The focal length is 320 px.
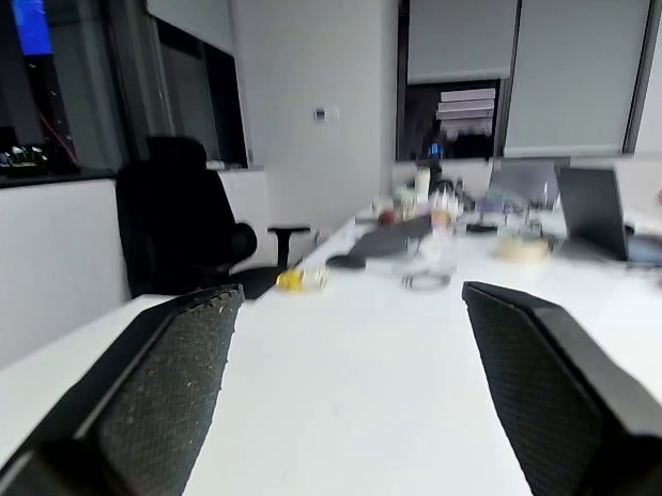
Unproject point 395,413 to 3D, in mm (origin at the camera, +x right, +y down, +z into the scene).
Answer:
(66, 171, 323)

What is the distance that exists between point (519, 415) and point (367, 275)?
66.6 centimetres

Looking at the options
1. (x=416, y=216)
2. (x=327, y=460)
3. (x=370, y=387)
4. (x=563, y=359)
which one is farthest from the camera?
(x=416, y=216)

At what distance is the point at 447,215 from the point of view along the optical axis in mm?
1213

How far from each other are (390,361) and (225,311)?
36.4 centimetres

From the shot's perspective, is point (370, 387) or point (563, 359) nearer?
point (563, 359)

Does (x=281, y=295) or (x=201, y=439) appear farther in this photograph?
(x=281, y=295)

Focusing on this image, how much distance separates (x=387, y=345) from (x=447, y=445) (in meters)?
0.172

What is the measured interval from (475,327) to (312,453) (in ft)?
0.857

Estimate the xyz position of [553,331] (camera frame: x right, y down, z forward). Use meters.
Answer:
(0.043, 0.016, 0.060)

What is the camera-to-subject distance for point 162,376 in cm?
6.0

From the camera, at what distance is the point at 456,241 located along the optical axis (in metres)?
0.989

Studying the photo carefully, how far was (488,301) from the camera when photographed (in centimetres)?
7.9

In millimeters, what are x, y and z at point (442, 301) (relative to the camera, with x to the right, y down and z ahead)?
(203, 99, 577)

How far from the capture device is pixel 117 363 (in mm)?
57

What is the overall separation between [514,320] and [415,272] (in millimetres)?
688

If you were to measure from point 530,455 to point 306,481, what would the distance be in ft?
0.831

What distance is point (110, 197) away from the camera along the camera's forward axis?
1315 mm

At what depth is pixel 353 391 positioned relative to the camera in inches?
14.12

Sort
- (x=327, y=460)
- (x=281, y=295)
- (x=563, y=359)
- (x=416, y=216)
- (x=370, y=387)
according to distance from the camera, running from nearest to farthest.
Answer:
(x=563, y=359)
(x=327, y=460)
(x=370, y=387)
(x=281, y=295)
(x=416, y=216)

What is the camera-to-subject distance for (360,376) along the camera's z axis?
1.254 ft

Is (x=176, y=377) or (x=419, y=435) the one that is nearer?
(x=176, y=377)

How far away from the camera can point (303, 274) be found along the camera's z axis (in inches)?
25.14
